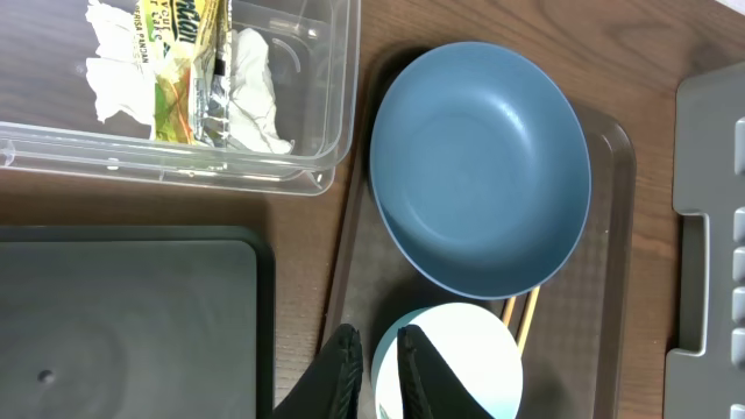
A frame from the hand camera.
Q1. What's the forward offset of the blue bowl at (480, 157) from the fingertips along the tool axis?
(A) 0.153 m
(B) 0.443 m
(C) 0.260 m
A1. C

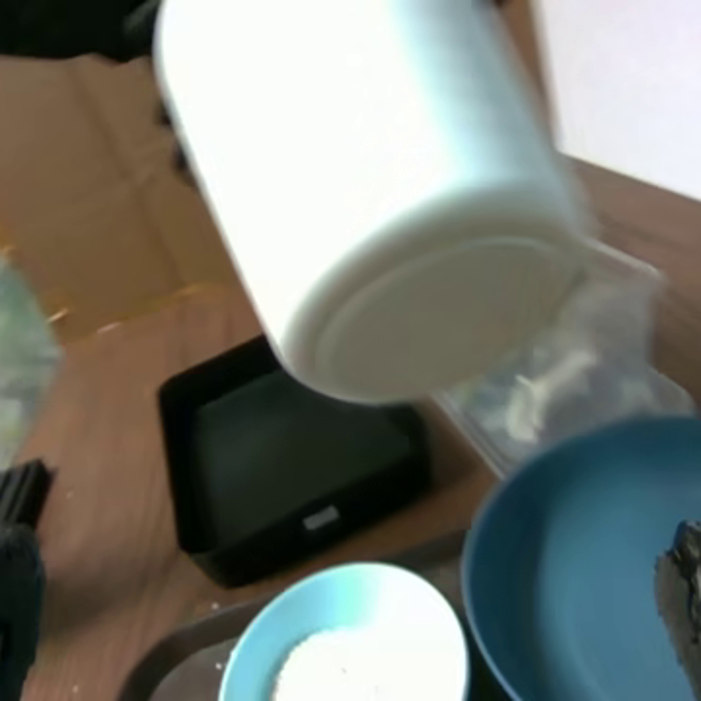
Q2. What's the forward offset of the blue bowl at (573, 528) from the fingertips along the tool axis?
(A) 0.129 m
(B) 0.216 m
A2. B

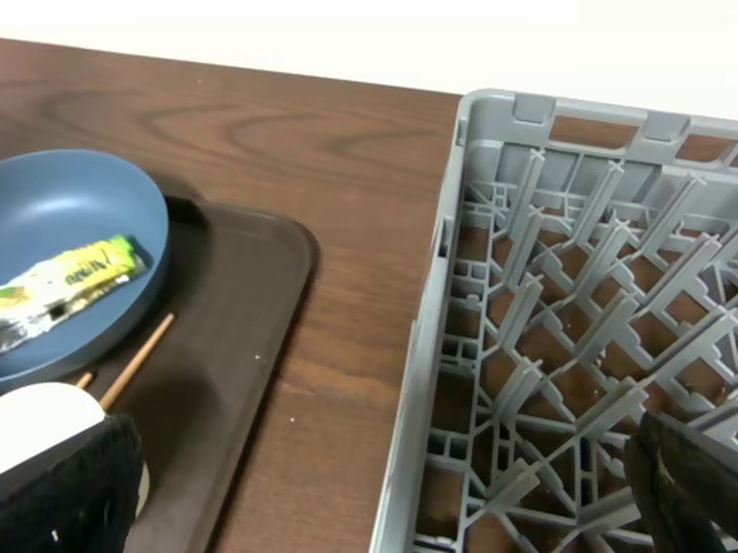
Q3. What's the forward offset of the blue bowl at (48, 201) from the fingertips along the tool axis?
(A) 0.093 m
(B) 0.050 m
(C) 0.174 m
(D) 0.326 m
A3. D

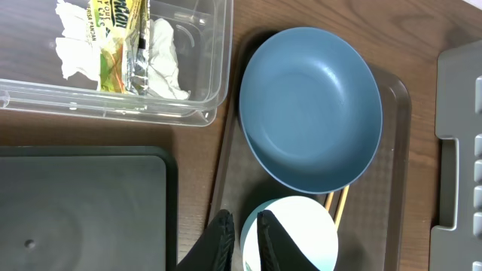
Q4. What's the forward offset of the blue bowl at (310, 102) from the fingertips along the tool axis?
(A) 0.260 m
(B) 0.156 m
(C) 0.435 m
(D) 0.726 m
A4. A

